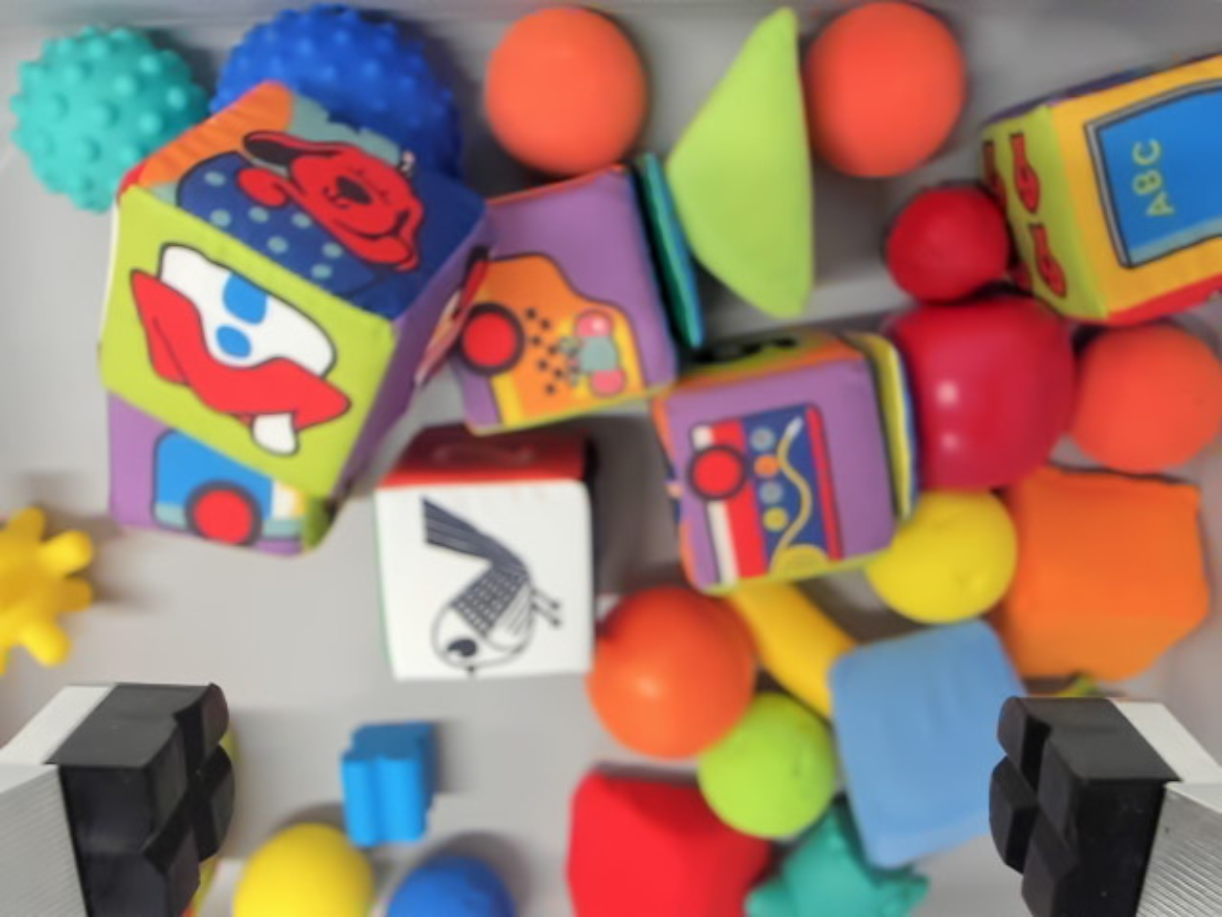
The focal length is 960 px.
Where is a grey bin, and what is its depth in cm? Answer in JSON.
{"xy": [210, 621], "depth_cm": 44.5}
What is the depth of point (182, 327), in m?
0.267
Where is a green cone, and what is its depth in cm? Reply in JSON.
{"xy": [749, 163], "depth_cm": 32.5}
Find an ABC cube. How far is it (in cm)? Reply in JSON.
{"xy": [1127, 182], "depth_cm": 34.2}
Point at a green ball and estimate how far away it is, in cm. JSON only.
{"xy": [774, 765], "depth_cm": 41.2}
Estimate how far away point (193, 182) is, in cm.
25.3
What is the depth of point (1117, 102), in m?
0.334
